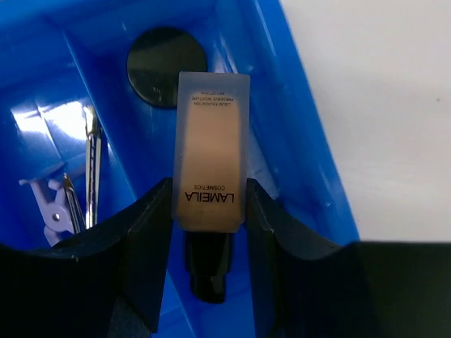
**Question:** What would you say the width of the beige tube at pixel (210, 175) is?
**Answer:** around 3.1 centimetres

**Question:** Looking at this photo, what's the depth of the blue divided plastic tray at pixel (40, 53)?
**Answer:** around 15.9 centimetres

**Question:** I'd like the real length of the beige tube at pixel (210, 175), please.
**Answer:** around 6.9 centimetres

